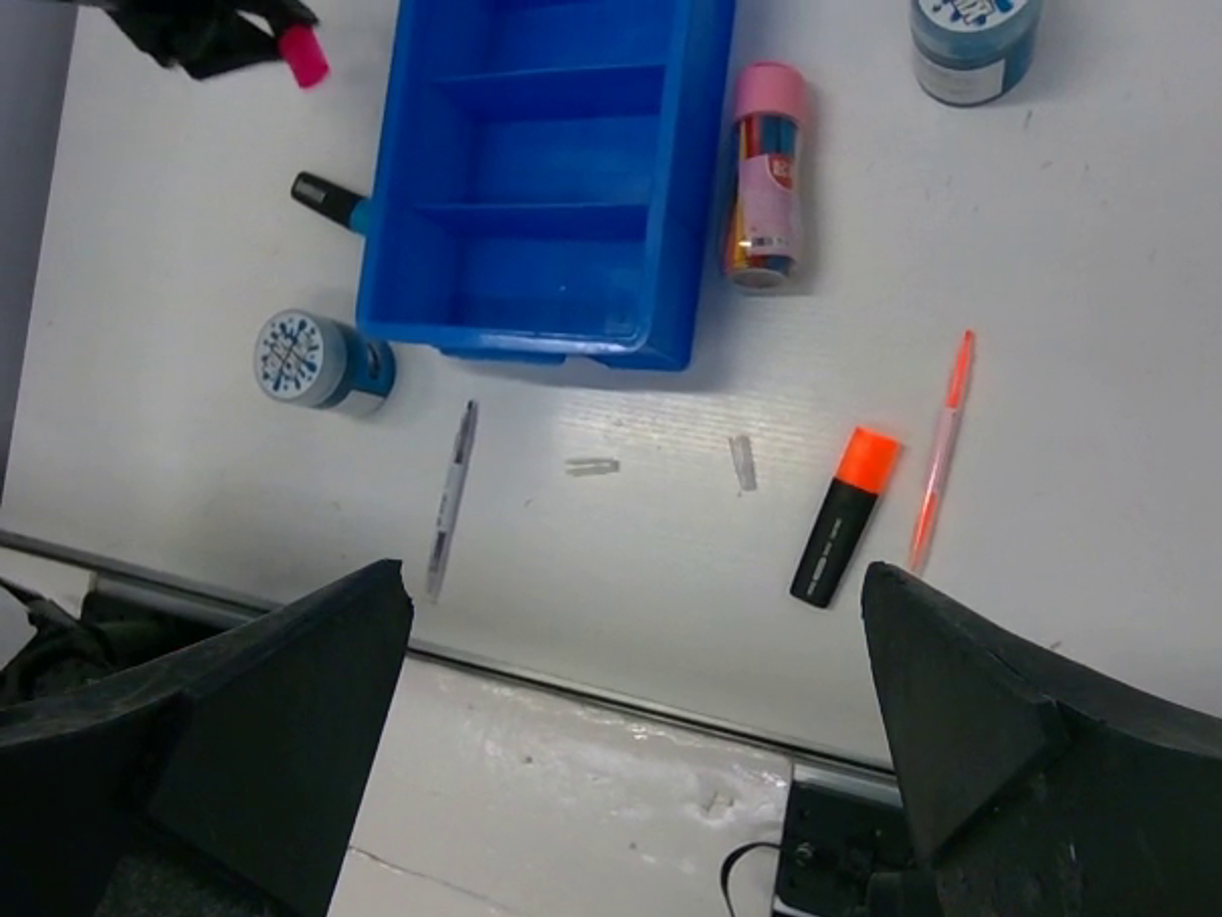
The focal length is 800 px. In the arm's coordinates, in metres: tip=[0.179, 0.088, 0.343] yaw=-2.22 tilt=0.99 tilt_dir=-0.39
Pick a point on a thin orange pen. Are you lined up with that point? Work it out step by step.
Thin orange pen: pixel (950, 425)
Spot straight below the gripper: (865, 552)
Gap right in the image ≈ 0.047 m
Gap up in the image ≈ 0.071 m
Image right, in the arm's axes = (cos(yaw), sin(yaw)) = (cos(-2.22), sin(-2.22)) = (-0.605, -0.797)
Image up, in the arm's axes = (-sin(yaw), cos(yaw)) = (0.797, -0.605)
Move = gap right × image right + gap up × image up = 0.047 × (-0.605, -0.797) + 0.071 × (0.797, -0.605) = (0.028, -0.080) m
Goal = tip + move = (0.179, 0.088) + (0.028, -0.080) = (0.207, 0.008) m
Distance to move = √(0.028² + (-0.080)²) = 0.085 m
Lined up (within 0.02 m)? 0.085 ≥ 0.02, so no
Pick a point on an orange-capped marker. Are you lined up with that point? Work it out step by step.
Orange-capped marker: pixel (869, 463)
Spot straight below the gripper: (865, 552)
Gap right in the image ≈ 0.004 m
Gap up in the image ≈ 0.049 m
Image right, in the arm's axes = (cos(yaw), sin(yaw)) = (cos(-2.22), sin(-2.22)) = (-0.605, -0.797)
Image up, in the arm's axes = (-sin(yaw), cos(yaw)) = (0.797, -0.605)
Move = gap right × image right + gap up × image up = 0.004 × (-0.605, -0.797) + 0.049 × (0.797, -0.605) = (0.037, -0.033) m
Goal = tip + move = (0.179, 0.088) + (0.037, -0.033) = (0.216, 0.055) m
Distance to move = √(0.037² + (-0.033)²) = 0.050 m
Lined up (within 0.02 m)? 0.050 ≥ 0.02, so no
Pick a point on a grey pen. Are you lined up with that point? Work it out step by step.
Grey pen: pixel (451, 499)
Spot straight below the gripper: (865, 552)
Gap right in the image ≈ -0.283 m
Gap up in the image ≈ 0.032 m
Image right, in the arm's axes = (cos(yaw), sin(yaw)) = (cos(-2.22), sin(-2.22)) = (-0.605, -0.797)
Image up, in the arm's axes = (-sin(yaw), cos(yaw)) = (0.797, -0.605)
Move = gap right × image right + gap up × image up = -0.283 × (-0.605, -0.797) + 0.032 × (0.797, -0.605) = (0.197, 0.206) m
Goal = tip + move = (0.179, 0.088) + (0.197, 0.206) = (0.376, 0.294) m
Distance to move = √(0.197² + 0.206²) = 0.285 m
Lined up (within 0.02 m)? 0.285 ≥ 0.02, so no
